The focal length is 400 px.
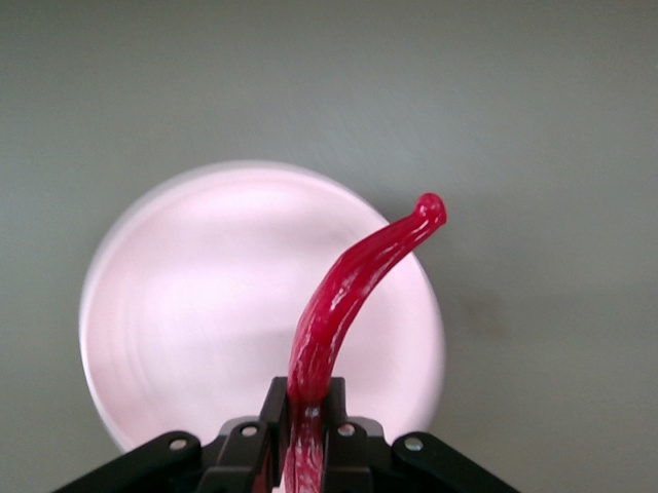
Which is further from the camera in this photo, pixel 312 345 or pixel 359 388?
pixel 359 388

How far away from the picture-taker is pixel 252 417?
130mm

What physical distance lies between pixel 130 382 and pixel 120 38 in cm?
20.0

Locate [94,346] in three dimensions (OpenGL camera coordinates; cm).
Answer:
(-13.1, -5.3, -21.7)

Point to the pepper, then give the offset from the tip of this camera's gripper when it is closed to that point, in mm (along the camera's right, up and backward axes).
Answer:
(345,298), offset (15, 46, 28)

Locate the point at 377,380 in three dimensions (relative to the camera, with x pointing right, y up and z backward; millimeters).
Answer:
(27, -77, -236)

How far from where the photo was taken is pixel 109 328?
0.221m

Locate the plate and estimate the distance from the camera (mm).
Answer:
[196,309], 236 mm

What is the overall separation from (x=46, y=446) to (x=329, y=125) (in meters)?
0.271

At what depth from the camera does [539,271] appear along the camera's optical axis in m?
0.238

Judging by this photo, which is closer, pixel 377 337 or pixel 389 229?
pixel 389 229

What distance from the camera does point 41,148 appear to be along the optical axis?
0.233 meters

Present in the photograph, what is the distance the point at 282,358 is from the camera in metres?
0.241

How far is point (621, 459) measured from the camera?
25.1cm

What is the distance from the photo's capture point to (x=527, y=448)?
0.824ft

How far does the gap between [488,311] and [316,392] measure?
0.478 feet

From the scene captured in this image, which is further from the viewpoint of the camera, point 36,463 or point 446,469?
point 36,463

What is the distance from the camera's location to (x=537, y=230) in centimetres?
23.6

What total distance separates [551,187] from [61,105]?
0.955ft
